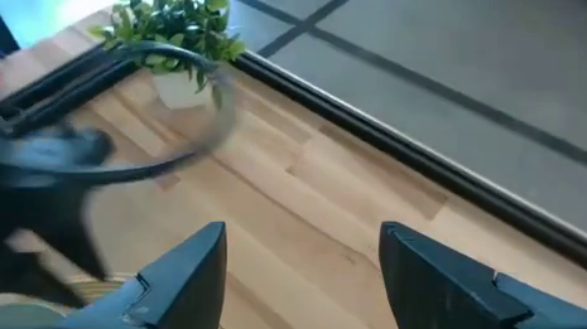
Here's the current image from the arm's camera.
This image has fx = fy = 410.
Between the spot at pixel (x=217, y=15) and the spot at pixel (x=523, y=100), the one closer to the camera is the spot at pixel (x=217, y=15).
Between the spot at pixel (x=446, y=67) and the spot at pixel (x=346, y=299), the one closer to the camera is the spot at pixel (x=346, y=299).
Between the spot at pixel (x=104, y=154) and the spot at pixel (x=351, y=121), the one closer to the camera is the spot at pixel (x=104, y=154).
